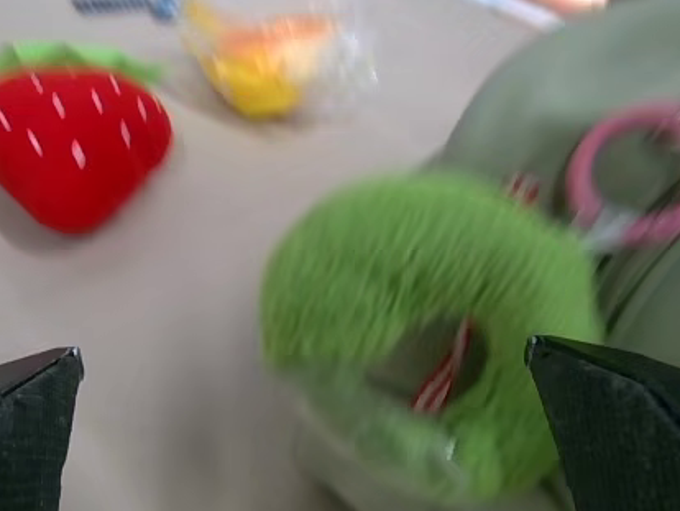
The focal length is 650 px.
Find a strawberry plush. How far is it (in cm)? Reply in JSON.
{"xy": [69, 140], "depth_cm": 25.6}
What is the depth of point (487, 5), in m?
0.75
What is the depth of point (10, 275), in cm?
26.1
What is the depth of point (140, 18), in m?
0.48
